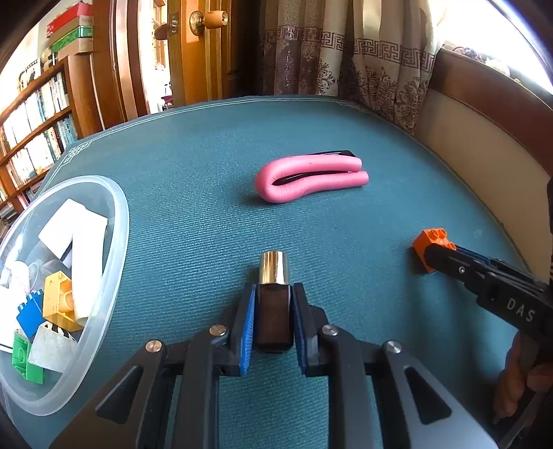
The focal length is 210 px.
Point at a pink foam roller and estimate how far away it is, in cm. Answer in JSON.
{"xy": [311, 176], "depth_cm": 18.0}
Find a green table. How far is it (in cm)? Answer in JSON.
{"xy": [194, 173], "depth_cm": 20.5}
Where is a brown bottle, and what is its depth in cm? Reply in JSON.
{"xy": [273, 316], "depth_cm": 10.2}
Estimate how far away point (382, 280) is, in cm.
13.6
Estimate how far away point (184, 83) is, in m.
0.35
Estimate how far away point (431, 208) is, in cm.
19.3
